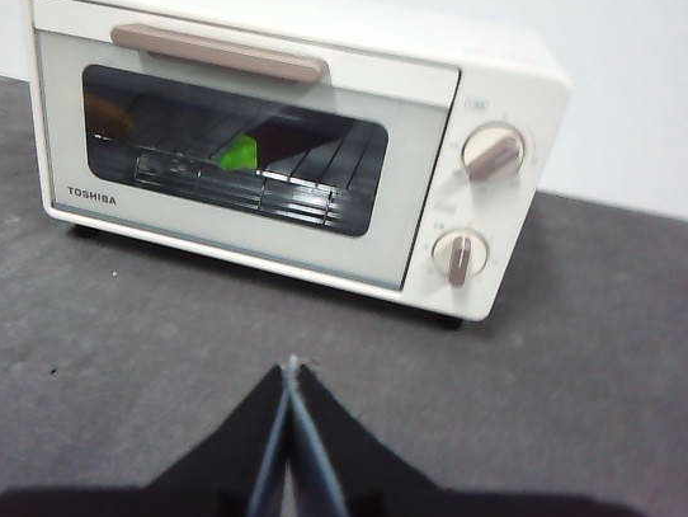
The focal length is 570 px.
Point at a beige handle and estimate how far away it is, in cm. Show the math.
Pixel: (277, 65)
Opposite edges: (111, 31), (324, 73)
Size in the image = sqrt((324 - 111)^2 + (73 - 31)^2) = 217 px
Real size ≈ 13.3 cm
Depth = focal length * real size / size in the image = 570 * 13.3 / 217 = 34.9 cm
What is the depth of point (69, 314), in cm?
40.5
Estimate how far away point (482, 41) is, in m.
0.409
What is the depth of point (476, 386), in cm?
39.7
